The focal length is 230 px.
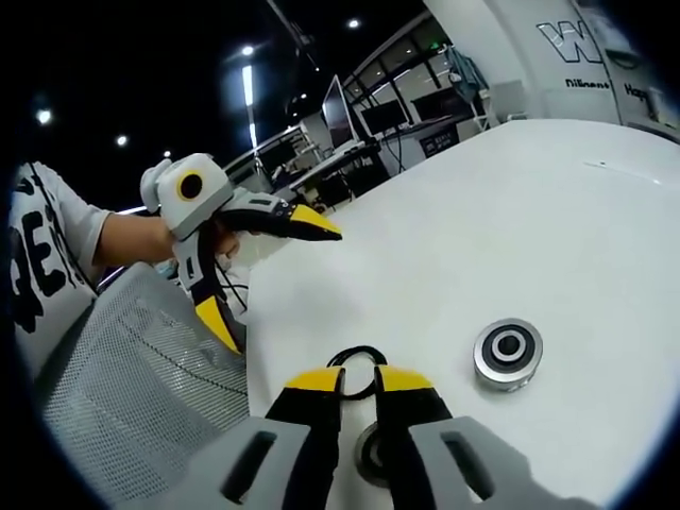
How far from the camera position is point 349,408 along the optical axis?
127mm

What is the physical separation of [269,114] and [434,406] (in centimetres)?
484.5

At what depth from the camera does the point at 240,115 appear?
3.079 m

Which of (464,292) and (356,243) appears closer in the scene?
(464,292)

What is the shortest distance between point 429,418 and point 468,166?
47.6 centimetres

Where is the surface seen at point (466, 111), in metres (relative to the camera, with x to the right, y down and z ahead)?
(1.175, -1.514, 1.669)

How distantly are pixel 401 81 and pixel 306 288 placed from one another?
4044 millimetres

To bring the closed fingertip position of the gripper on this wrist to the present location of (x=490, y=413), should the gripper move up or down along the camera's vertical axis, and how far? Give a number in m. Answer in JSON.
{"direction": "down", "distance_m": 0.020}

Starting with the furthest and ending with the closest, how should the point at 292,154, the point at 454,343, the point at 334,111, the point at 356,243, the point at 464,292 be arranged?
the point at 292,154
the point at 334,111
the point at 356,243
the point at 464,292
the point at 454,343

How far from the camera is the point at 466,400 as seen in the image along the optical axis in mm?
96

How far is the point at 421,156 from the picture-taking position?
1783 millimetres

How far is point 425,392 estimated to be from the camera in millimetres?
80

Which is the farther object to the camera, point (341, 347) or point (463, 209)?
point (463, 209)

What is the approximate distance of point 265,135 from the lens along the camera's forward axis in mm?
4148

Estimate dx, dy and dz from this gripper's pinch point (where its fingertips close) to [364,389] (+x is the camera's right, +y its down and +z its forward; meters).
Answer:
(0.006, 0.025, 0.009)

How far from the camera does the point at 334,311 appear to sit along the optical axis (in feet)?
0.735

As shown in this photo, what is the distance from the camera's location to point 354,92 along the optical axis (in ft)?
11.957

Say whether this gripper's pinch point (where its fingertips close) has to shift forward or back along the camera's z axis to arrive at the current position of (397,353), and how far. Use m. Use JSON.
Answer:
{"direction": "forward", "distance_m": 0.023}

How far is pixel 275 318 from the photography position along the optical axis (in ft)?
0.876

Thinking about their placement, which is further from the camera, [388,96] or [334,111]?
[388,96]

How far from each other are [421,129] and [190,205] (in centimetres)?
203.5

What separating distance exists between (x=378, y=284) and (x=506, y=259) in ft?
0.420

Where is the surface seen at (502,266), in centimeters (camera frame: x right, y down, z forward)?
(12.9, 0.4, 16.1)

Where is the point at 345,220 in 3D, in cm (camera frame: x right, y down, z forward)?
(-0.9, -8.1, 44.6)

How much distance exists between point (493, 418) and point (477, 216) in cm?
22.5

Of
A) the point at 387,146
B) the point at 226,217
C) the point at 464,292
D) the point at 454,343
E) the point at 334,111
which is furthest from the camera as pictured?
the point at 387,146

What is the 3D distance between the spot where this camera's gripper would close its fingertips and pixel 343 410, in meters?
0.040
